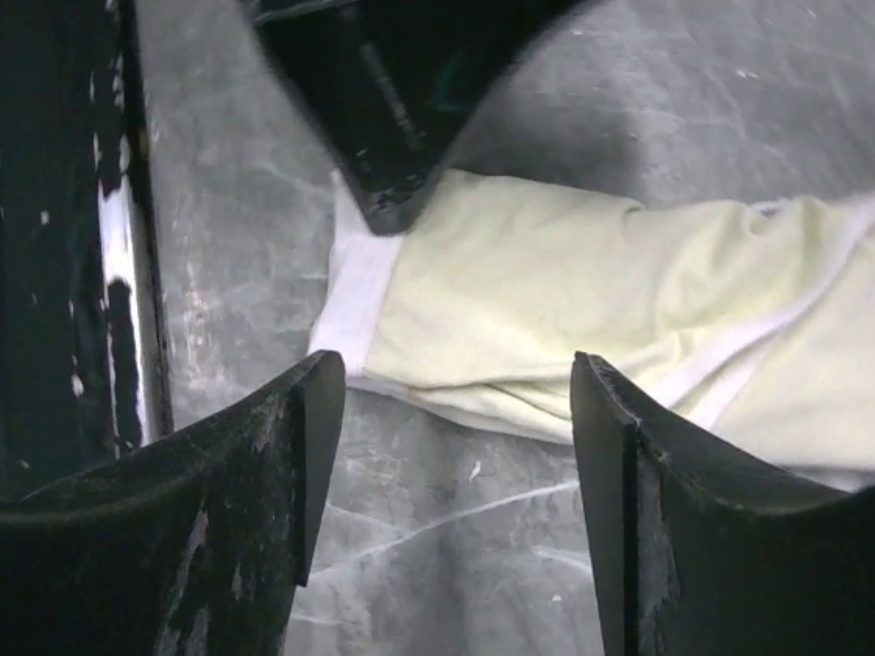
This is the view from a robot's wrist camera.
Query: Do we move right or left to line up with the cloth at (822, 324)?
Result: Right.
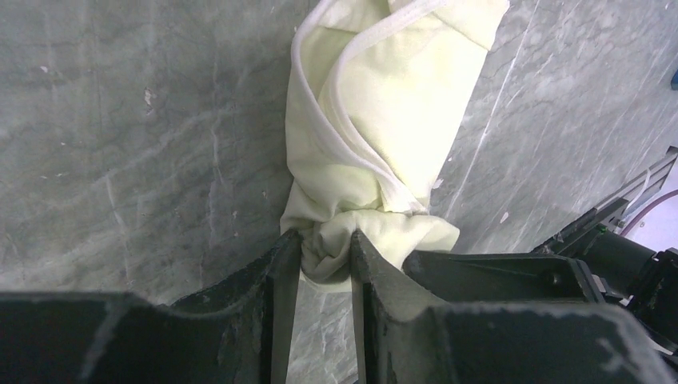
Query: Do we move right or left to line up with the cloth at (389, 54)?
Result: Right.
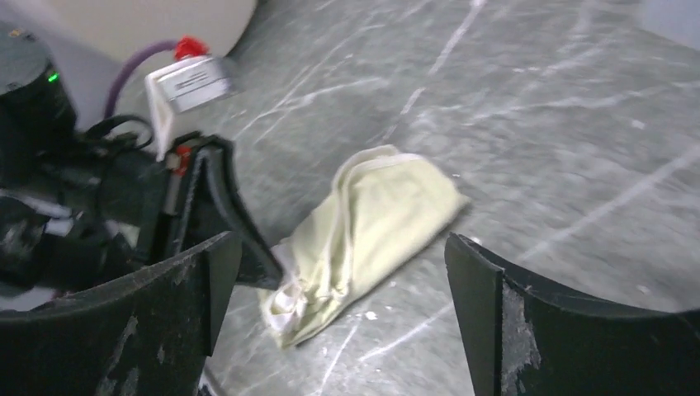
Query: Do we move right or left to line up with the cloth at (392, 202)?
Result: Right.
